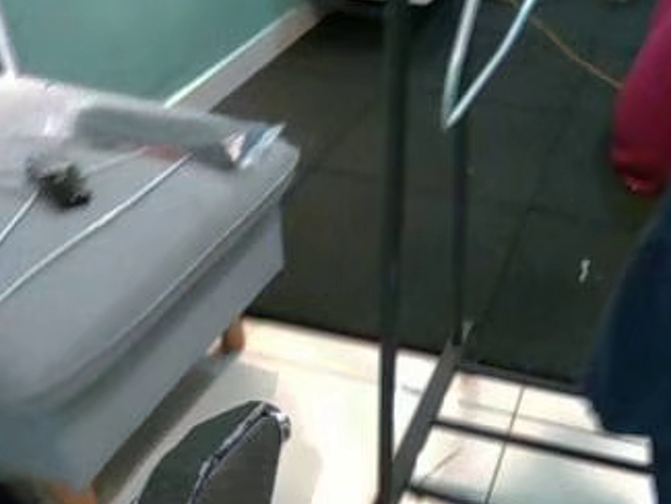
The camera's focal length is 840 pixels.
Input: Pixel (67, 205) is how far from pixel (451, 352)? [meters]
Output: 0.482 meters
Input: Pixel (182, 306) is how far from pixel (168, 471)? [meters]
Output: 0.882 meters
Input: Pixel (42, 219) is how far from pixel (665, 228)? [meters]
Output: 0.654 meters
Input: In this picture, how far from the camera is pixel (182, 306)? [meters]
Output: 0.964 meters
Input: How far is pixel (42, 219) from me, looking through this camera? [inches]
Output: 36.3 inches
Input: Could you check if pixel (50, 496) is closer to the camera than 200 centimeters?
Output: Yes
